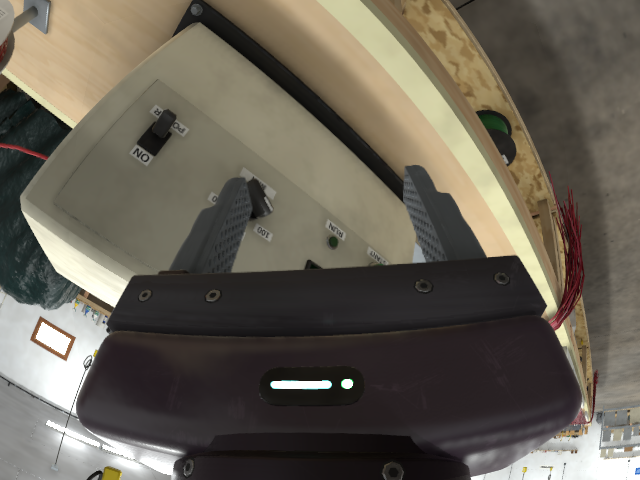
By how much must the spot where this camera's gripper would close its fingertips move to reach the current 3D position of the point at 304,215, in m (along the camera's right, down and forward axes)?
(-0.020, 0.000, 0.189)

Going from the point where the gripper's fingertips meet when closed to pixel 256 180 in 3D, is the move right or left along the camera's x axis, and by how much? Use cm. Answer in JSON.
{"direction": "left", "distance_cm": 6.0}

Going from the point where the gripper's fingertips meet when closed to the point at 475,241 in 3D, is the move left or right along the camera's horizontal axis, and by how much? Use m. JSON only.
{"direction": "right", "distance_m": 0.051}

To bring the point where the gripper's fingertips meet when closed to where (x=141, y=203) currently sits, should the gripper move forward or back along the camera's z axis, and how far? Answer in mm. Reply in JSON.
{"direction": "forward", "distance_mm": 72}

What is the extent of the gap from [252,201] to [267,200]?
0.015m

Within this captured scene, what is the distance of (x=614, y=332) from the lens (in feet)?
7.941

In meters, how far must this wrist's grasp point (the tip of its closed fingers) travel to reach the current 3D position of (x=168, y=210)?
0.158

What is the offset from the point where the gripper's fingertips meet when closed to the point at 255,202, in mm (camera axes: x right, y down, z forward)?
(-61, -7, 123)

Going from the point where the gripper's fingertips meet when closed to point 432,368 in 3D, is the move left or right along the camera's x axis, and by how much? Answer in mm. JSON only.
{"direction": "right", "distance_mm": 18}

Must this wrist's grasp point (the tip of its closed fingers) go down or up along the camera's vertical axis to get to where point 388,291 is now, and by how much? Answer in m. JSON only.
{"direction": "down", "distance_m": 0.039}

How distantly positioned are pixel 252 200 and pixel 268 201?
16 millimetres

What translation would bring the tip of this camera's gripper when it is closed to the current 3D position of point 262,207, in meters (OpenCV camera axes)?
(-0.054, -0.002, 0.120)

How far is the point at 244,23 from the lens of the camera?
31.8cm

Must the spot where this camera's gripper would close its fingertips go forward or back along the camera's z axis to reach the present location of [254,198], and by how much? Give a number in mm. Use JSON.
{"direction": "forward", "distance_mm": 121}

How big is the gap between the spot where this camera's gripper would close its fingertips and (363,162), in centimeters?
31.9

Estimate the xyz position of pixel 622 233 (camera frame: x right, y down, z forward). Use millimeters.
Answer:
(1913, -41, 1376)

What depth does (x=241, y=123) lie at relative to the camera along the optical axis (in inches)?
12.68

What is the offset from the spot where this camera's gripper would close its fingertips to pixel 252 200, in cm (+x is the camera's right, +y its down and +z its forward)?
(-6.4, -0.9, 12.4)

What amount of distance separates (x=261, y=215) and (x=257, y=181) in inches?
1.24

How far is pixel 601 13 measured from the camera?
602mm
